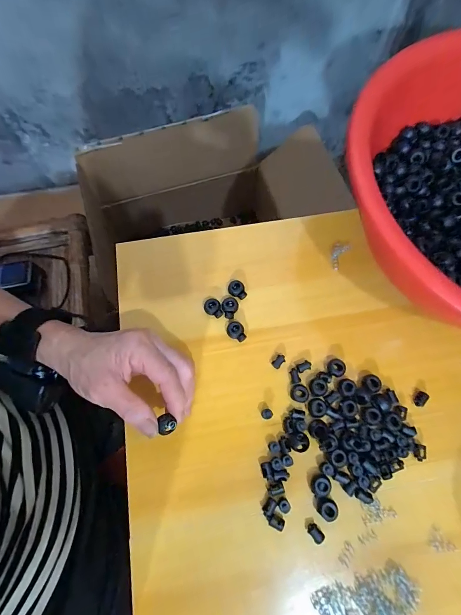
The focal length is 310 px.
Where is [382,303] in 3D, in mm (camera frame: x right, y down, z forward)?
(165, -4, 339)

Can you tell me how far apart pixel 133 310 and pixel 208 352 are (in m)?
0.09

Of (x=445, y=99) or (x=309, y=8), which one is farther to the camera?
(x=309, y=8)

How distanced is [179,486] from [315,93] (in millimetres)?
933

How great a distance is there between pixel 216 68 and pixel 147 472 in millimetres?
877

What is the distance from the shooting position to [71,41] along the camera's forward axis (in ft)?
2.15

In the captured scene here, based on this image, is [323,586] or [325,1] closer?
[323,586]

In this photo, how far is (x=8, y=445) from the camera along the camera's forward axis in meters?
0.28

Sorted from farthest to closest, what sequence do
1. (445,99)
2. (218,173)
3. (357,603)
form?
(218,173) > (445,99) > (357,603)

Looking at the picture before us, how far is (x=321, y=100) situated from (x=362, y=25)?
0.17m

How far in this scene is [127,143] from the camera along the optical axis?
25.98 inches

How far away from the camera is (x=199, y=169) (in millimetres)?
759

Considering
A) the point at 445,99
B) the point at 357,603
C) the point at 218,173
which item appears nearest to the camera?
the point at 357,603

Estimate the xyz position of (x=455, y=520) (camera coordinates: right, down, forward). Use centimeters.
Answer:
(19.8, 18.8, 27.6)

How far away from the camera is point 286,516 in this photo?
0.28 metres

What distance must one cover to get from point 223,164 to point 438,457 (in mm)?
707

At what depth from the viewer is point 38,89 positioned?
2.439 ft

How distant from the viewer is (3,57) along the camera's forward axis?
679 mm

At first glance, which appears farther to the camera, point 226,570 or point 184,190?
point 184,190

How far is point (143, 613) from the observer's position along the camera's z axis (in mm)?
257

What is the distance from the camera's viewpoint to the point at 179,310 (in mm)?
343

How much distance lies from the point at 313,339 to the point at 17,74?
2.922 feet

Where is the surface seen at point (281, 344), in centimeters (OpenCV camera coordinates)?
(5.4, 3.8, 33.0)
